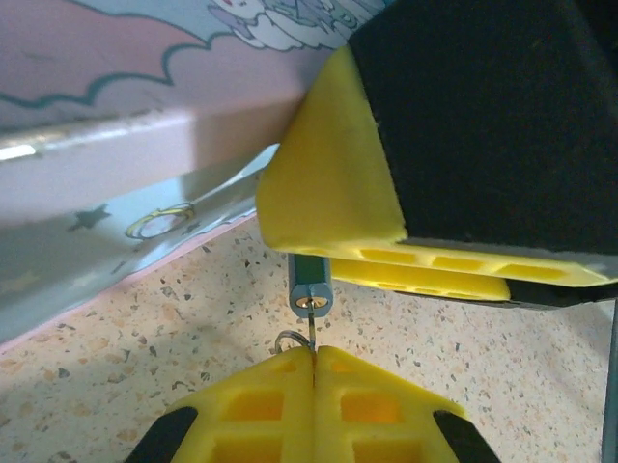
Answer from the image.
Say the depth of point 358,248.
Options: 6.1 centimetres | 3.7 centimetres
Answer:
6.1 centimetres
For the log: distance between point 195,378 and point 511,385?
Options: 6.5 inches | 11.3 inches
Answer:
6.5 inches
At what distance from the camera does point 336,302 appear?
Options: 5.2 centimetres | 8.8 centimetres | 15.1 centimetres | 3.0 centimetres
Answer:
15.1 centimetres
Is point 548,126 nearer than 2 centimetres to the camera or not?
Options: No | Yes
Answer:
No
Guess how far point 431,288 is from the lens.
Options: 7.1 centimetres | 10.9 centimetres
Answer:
10.9 centimetres
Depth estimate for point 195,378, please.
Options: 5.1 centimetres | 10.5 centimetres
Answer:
10.5 centimetres
